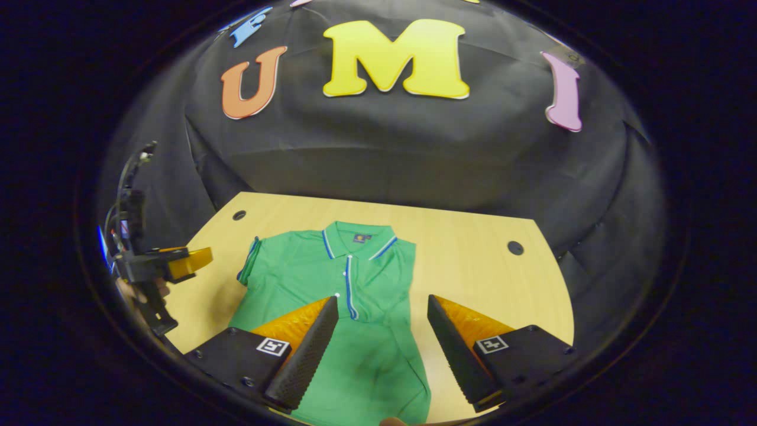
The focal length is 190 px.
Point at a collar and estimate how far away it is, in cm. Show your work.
Location: (379, 243)
Edges: (323, 239), (393, 242)
Apparent size = √((393 - 323)² + (242 - 239)²) = 70 px
True size ≈ 16.6 cm
Depth = focal length × true size / apparent size = 190 × 16.6 / 70 = 45.1 cm
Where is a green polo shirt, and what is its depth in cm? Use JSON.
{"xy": [348, 261], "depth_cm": 38.7}
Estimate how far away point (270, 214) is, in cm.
52.7
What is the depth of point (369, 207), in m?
0.56
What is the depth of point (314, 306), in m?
0.12
